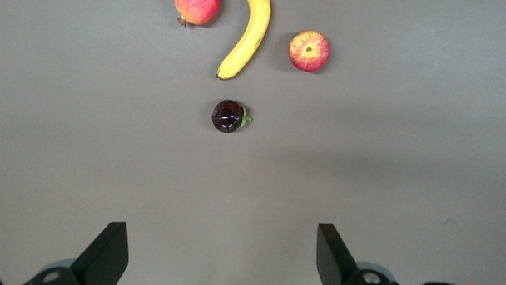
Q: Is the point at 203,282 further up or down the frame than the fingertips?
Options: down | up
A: down
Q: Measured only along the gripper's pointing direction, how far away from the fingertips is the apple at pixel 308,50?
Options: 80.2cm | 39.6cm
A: 39.6cm
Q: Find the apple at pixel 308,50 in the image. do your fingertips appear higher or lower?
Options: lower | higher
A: lower
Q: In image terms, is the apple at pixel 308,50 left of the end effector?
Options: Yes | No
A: No
